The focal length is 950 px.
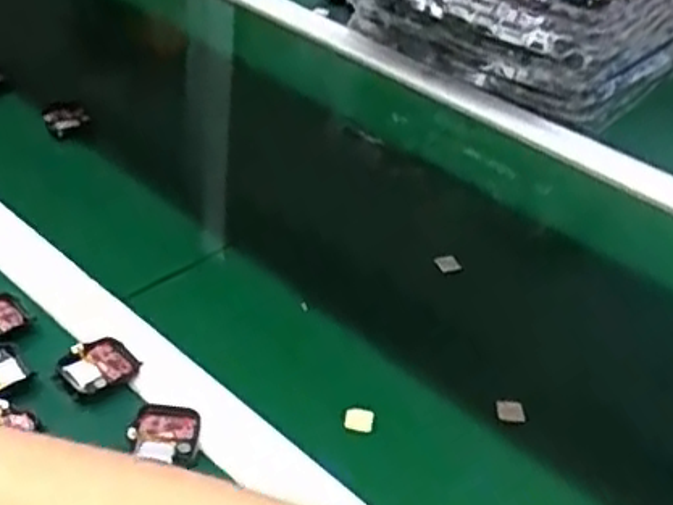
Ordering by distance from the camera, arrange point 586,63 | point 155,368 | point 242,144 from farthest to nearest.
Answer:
point 242,144
point 586,63
point 155,368

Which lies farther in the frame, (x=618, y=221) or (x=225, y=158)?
(x=225, y=158)

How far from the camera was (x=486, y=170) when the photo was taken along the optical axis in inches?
38.22

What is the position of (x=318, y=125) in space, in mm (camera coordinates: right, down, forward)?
(-21, -141, 1060)

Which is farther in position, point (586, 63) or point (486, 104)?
point (486, 104)

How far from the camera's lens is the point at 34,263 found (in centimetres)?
65.0

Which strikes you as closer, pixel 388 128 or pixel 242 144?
pixel 388 128

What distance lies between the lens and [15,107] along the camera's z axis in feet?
2.92

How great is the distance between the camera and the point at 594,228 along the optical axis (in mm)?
931

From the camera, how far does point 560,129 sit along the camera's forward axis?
88.7cm

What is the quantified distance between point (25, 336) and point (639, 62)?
614 mm

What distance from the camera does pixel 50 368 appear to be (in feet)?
1.83

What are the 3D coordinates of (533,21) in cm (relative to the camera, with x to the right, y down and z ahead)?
(16.5, -19.6, 83.0)

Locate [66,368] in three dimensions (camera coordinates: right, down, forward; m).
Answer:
(-0.161, 0.069, 0.555)

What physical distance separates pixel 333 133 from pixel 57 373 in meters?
0.56

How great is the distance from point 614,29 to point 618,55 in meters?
0.04

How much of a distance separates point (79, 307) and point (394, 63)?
457 mm

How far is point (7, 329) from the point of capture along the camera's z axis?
580 mm

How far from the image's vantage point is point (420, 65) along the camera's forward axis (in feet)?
3.05

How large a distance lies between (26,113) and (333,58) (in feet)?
1.05

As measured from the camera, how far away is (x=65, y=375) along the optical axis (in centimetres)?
55.6

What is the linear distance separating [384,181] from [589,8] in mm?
324

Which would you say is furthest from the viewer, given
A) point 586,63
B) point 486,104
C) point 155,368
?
point 486,104
